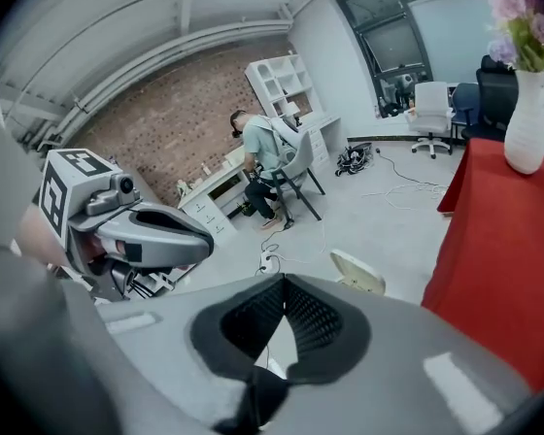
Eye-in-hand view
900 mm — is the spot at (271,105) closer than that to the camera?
no

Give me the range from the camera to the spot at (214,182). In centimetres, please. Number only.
162.5

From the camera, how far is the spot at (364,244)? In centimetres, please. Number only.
97.8

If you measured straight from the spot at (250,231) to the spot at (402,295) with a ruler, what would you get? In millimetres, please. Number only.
1624

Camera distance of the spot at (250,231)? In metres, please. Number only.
1.855

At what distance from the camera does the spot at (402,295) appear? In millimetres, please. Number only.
610

